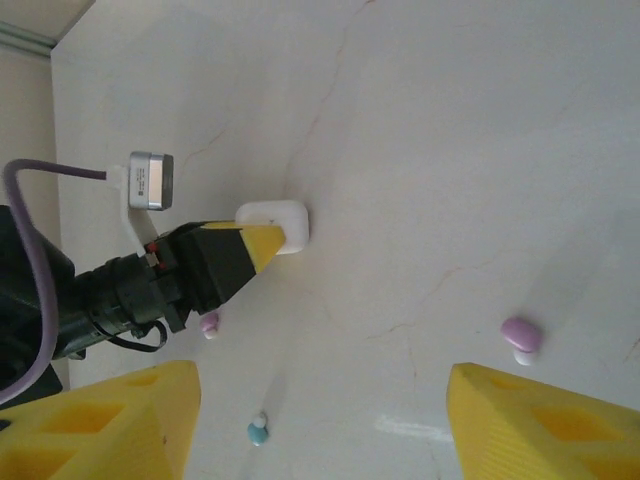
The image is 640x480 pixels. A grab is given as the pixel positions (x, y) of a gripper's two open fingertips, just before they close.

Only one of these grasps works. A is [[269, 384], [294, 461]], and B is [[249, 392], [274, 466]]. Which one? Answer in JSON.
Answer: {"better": "B", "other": "misses"}

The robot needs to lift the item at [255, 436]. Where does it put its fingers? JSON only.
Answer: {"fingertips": [[247, 420], [275, 436]]}

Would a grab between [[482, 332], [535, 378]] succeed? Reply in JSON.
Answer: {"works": false, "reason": "misses"}

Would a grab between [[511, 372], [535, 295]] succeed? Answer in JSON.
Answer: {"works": true}

